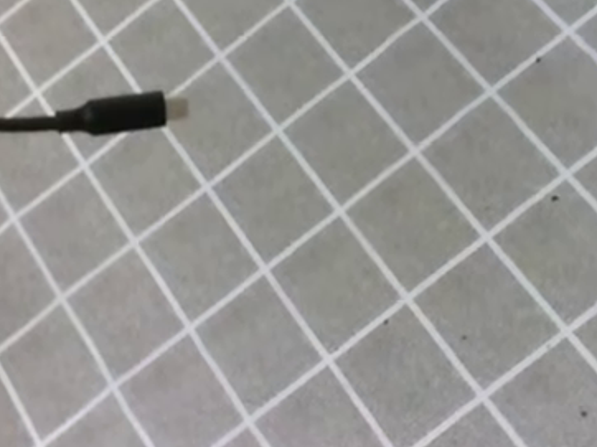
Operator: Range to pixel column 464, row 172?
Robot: The camera is 37.6 cm from pixel column 464, row 172.
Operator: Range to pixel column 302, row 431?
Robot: The camera is 35.7 cm from pixel column 302, row 431.
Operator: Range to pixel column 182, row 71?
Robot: The camera is 42.4 cm from pixel column 182, row 71.
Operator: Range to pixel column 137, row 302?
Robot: The camera is 39.2 cm from pixel column 137, row 302.
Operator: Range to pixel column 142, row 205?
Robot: The camera is 40.7 cm from pixel column 142, row 205.
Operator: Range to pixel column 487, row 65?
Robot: The camera is 38.9 cm from pixel column 487, row 65.
